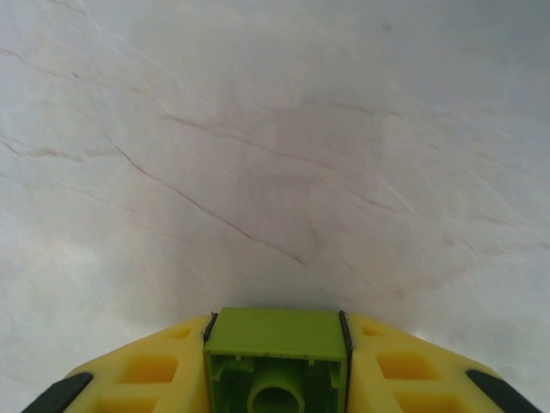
**Question:** So how far away from us is the spot at (14, 61) in this picture (millimetres)? No need to be exact.
**Answer:** 93

**Question:** For this image, determine the depth of the spot at (180, 33). Use millimetres. No need to be exact.
**Answer:** 85

**Question:** What depth would a depth sensor at the camera report for the spot at (28, 237) (millimetres)? No need to be exact.
**Answer:** 104

**Question:** what is distance between the spot at (28, 237) and the spot at (14, 61)
Use millimetres. No need to be exact.
**Answer:** 51

**Question:** I'd like to know the distance between the spot at (471, 263) and the spot at (180, 33). Use millimetres. No need to be exact.
**Answer:** 94

**Question:** i need the depth for the spot at (267, 239)
Use millimetres. No need to be exact.
**Answer:** 93

**Question:** Please report the distance between the lens and the spot at (481, 148). Use millimetres. No need to be exact.
**Answer:** 80

**Question:** What's the camera depth reading for the spot at (471, 263) (millimetres)? No need to be exact.
**Answer:** 86

